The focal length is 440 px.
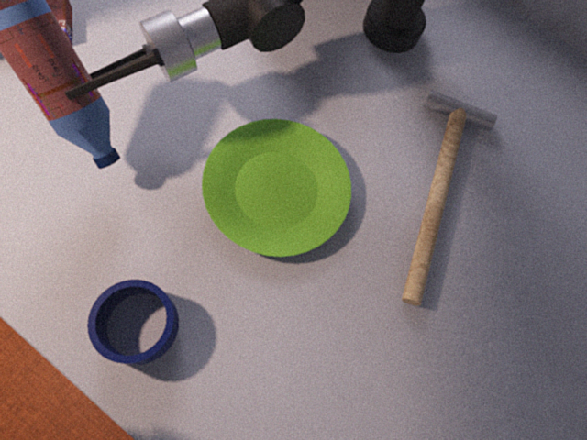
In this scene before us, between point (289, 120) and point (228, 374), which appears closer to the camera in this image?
point (228, 374)

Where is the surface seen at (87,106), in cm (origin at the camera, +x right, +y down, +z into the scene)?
(-22.9, -12.6, 48.8)

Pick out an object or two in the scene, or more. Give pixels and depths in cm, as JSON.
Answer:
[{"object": "hammer", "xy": [440, 185], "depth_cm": 61.9}, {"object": "plate", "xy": [276, 187], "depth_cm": 61.1}, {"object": "bottle", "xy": [54, 76], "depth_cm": 46.2}]

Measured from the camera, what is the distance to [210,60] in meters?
0.674

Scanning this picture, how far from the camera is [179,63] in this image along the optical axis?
505 mm

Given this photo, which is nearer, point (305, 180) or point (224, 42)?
point (224, 42)

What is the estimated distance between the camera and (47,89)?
0.465m

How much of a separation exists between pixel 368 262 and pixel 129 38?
0.493 m

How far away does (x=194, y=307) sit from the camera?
1.795 feet

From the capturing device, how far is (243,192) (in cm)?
60.2

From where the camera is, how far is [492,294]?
1.968 feet

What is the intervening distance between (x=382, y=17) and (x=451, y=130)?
214mm

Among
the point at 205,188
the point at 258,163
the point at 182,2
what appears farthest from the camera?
the point at 182,2

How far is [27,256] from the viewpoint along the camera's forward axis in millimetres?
544

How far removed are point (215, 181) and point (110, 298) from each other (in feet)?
0.647

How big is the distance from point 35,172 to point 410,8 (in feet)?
1.909

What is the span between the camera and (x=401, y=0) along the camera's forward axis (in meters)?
0.648

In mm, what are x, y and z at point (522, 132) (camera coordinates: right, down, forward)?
(365, -140, 699)
